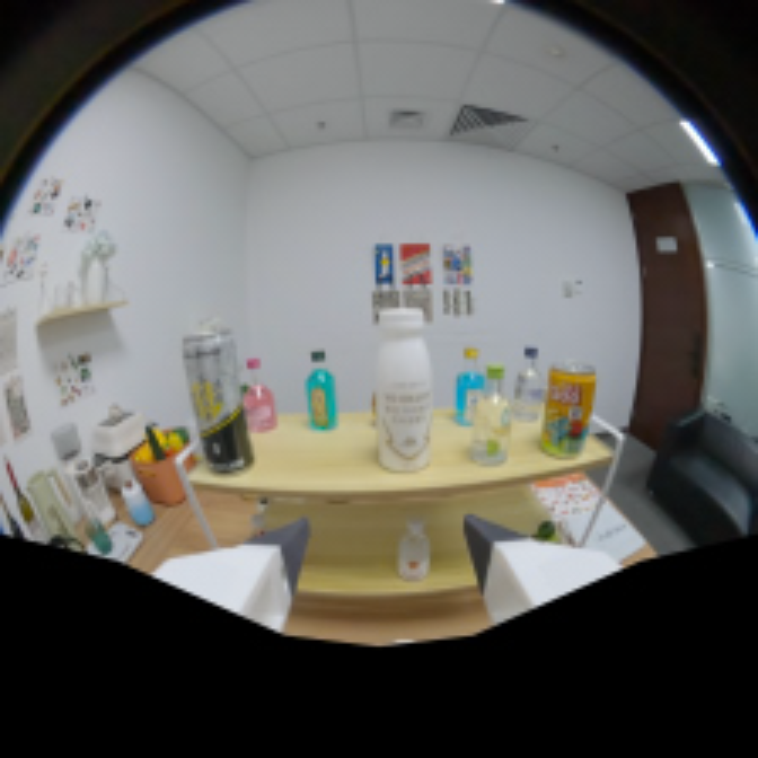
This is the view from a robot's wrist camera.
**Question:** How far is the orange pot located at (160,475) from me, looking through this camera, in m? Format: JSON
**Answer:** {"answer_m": 0.599}

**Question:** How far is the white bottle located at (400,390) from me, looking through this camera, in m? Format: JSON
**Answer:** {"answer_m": 0.251}

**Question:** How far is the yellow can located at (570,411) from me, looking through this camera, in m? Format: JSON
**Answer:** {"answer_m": 0.245}

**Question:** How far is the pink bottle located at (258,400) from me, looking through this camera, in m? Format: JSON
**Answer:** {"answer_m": 0.367}

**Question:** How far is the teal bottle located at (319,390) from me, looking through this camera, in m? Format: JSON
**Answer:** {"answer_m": 0.360}

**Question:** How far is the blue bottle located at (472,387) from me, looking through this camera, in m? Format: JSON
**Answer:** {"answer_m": 0.353}

